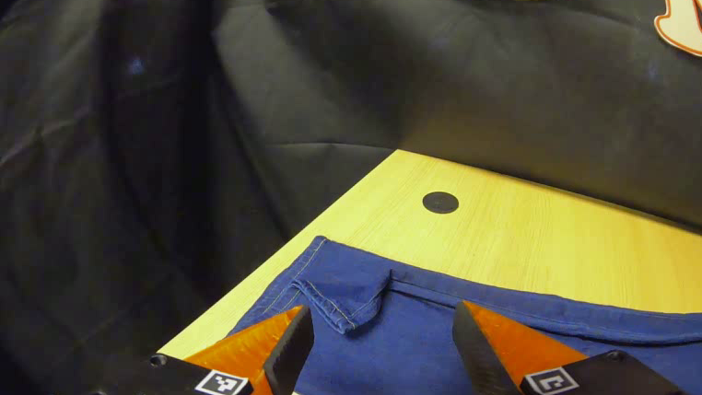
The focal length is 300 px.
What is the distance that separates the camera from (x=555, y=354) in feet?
0.249

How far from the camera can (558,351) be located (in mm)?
77

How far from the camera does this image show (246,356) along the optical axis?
0.307 ft

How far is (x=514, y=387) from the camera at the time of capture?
6.4cm

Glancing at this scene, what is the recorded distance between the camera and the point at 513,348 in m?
0.088

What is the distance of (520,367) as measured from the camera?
0.241 ft

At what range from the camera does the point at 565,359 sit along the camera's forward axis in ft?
0.229

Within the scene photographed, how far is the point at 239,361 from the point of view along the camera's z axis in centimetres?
9.0
